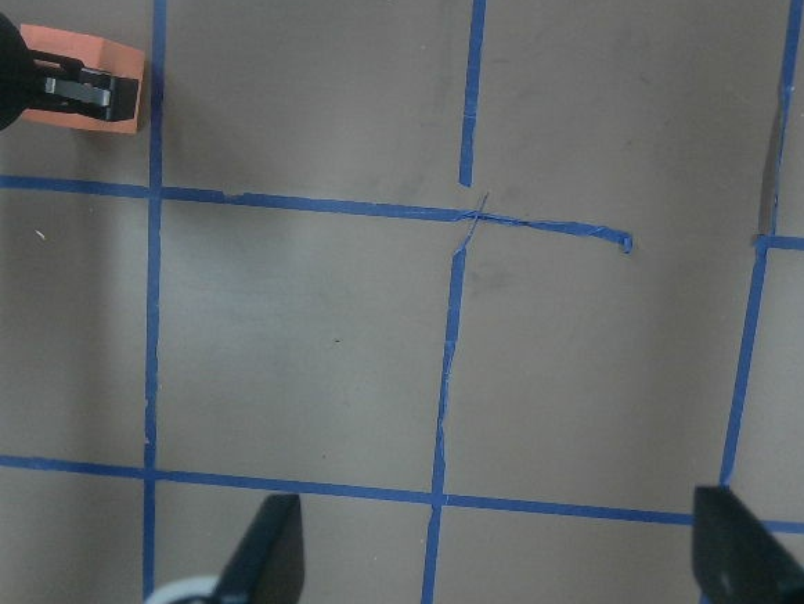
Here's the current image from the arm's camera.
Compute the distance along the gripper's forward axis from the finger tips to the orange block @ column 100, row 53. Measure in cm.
29.3 centimeters
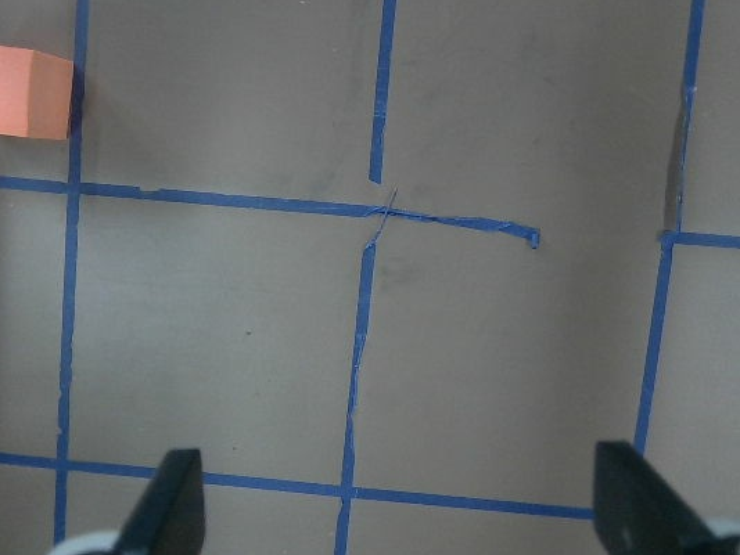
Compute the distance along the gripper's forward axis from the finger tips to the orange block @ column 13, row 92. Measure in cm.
31.0 centimeters
